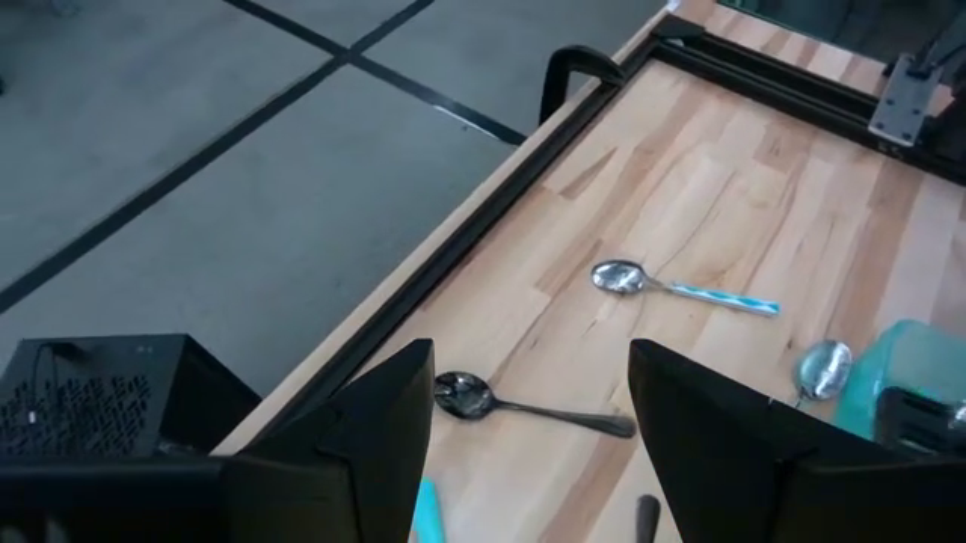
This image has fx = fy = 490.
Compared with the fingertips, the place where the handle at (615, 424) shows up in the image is lower.
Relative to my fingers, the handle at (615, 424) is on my right.
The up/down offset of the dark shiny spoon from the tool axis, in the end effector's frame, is 6.9 inches down.
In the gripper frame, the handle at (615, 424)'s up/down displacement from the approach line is 7.8 inches down.
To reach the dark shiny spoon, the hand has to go left.
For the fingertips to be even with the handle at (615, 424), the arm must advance 9.5 inches.
